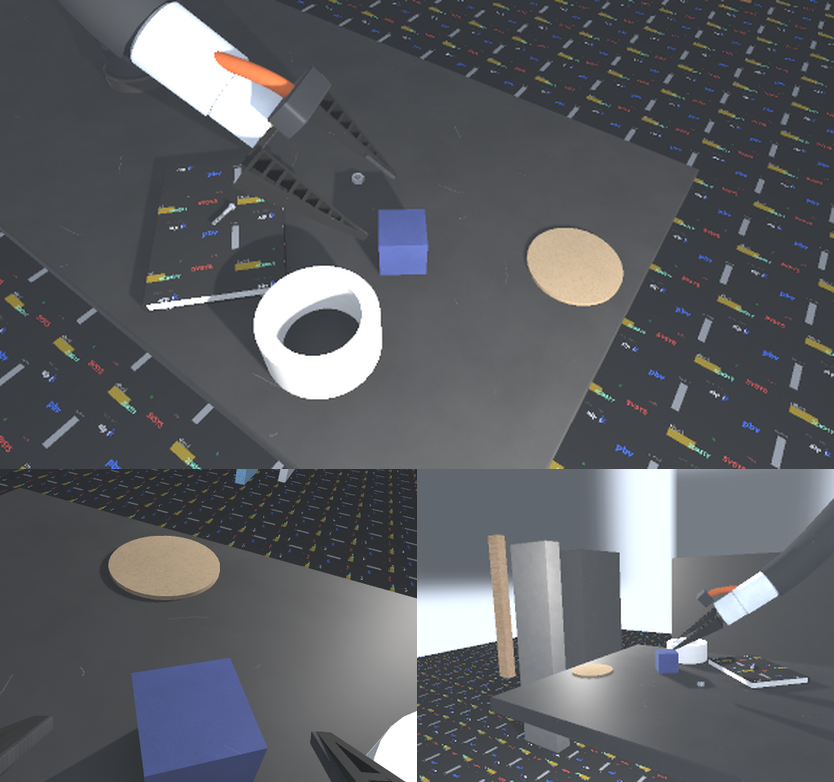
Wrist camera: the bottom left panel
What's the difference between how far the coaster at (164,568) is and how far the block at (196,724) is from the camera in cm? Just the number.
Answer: 15.8
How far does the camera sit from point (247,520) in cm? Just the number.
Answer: 229.0
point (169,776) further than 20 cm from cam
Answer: no
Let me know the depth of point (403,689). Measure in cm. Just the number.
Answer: 21.6
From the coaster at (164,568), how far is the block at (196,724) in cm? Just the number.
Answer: 18.5
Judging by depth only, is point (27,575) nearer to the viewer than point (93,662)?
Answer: no
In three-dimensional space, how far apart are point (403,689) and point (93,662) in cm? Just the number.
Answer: 20.4
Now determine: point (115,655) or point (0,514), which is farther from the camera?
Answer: point (0,514)
